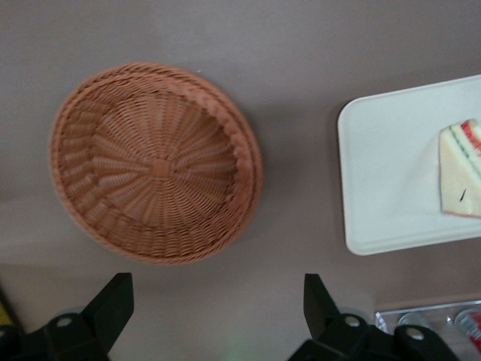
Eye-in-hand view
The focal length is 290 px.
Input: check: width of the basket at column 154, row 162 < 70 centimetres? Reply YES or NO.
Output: YES.
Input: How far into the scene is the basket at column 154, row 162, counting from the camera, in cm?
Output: Depth: 43.7 centimetres.
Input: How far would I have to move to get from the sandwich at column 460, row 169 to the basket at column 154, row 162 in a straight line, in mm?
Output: It comes to 450 millimetres.
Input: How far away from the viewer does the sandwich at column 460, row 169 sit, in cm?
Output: That's 42.3 centimetres.
